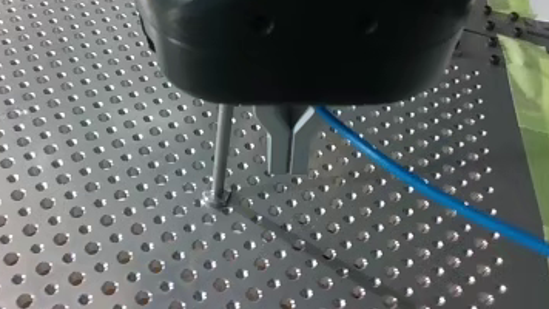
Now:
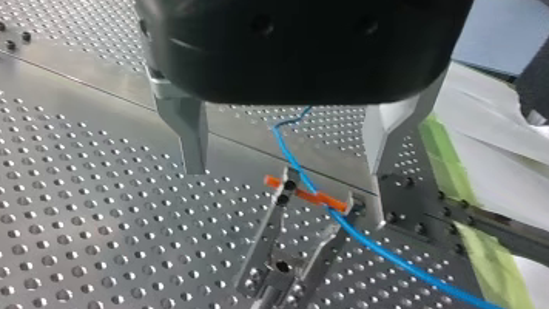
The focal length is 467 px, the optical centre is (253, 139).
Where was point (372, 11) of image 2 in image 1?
on the gripper
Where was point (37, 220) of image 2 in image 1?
[79, 62]
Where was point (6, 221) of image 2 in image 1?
[55, 65]
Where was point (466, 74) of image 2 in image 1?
out of view
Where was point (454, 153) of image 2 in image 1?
out of view
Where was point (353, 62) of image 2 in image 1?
on the gripper
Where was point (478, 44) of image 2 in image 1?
out of view
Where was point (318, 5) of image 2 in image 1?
on the gripper
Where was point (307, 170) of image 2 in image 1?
hidden
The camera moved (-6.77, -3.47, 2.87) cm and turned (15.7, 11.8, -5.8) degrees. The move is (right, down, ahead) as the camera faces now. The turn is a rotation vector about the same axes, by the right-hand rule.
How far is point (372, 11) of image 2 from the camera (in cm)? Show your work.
Same point in image 1: it moves with the camera, so can't triangulate
Depth ~ 7.8 cm
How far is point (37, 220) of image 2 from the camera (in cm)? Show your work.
Same point in image 1: (79, 62)
Lens distortion: small
Without the rotation = (79, 62) rotated by (-15.7, -11.8, 5.8) degrees = (-35, 166)
Disparity in x = -35 - 37 = -72 px
Pixels from centre = -35 - 253 = -288 px
Depth = (focal length * move right - pixels from centre * move ahead) / disparity = (467 * (-6.77) - (-288) * 2.87) / (-72) = (-3161.59 - (-826.56)) / (-72) = -2335.03 / (-72) = 32.4 cm
